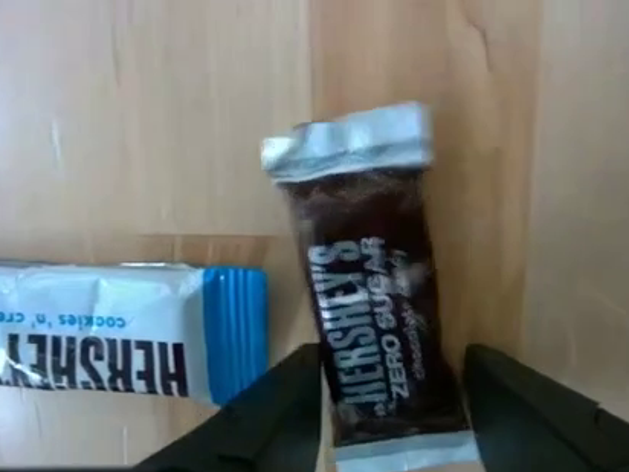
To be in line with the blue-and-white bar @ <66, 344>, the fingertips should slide 69 mm to the left.
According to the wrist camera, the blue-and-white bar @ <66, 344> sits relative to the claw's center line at 8 mm up.
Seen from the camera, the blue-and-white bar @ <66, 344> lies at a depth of 102 mm.
